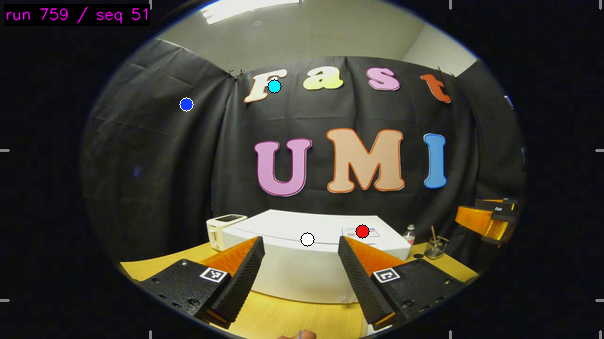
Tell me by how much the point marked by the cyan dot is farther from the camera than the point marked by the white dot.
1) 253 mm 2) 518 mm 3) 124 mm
2
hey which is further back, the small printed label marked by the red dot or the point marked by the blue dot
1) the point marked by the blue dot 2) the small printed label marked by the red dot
1
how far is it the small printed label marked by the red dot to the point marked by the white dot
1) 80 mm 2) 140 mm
2
